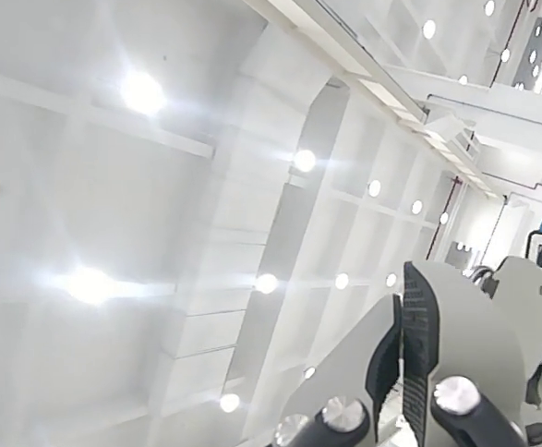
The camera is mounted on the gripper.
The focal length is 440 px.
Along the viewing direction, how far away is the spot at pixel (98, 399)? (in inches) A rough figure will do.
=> approximately 167 inches
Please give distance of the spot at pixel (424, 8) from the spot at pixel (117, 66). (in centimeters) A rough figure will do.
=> approximately 400 centimeters
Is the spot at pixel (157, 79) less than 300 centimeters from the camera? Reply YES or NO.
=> NO
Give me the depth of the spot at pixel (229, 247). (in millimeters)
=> approximately 4460 millimeters
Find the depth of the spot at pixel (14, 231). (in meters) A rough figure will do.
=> approximately 3.31 meters
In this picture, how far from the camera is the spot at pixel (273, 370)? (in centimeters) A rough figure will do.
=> approximately 569 centimeters
